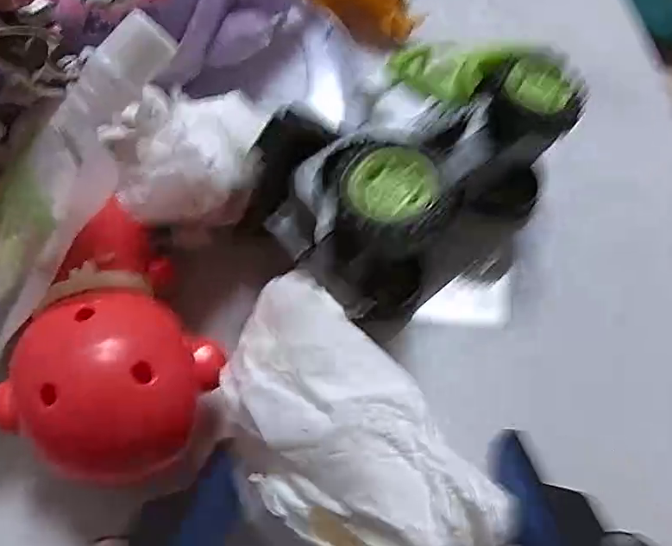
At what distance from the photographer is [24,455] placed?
0.133 m

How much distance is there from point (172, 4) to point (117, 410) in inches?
5.07

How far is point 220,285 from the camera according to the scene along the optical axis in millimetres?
156

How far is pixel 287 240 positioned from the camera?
0.125 metres

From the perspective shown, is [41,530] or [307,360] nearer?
[307,360]

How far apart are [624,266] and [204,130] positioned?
136 mm

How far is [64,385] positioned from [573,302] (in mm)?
142

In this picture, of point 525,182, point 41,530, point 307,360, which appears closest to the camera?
point 307,360

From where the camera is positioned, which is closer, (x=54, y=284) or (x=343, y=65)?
(x=54, y=284)

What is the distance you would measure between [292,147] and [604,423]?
11.4 cm

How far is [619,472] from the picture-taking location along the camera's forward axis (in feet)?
0.415

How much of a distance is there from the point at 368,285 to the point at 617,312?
0.081m

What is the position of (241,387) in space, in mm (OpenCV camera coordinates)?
(-19, 22, 101)

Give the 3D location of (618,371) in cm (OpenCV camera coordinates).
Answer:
(8.5, 2.8, 14.1)

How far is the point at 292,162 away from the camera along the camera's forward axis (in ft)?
0.415

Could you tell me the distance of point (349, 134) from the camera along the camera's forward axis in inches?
5.02

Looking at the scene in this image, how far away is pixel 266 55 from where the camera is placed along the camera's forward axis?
198 millimetres

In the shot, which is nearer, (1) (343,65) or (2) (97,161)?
(2) (97,161)

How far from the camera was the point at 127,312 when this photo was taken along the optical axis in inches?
4.33

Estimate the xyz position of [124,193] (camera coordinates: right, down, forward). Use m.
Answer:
(-0.047, -0.018, 0.112)

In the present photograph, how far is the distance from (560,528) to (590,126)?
166 millimetres

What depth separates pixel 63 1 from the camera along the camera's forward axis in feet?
0.488

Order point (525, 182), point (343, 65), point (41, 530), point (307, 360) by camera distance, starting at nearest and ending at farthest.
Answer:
point (307, 360), point (41, 530), point (525, 182), point (343, 65)
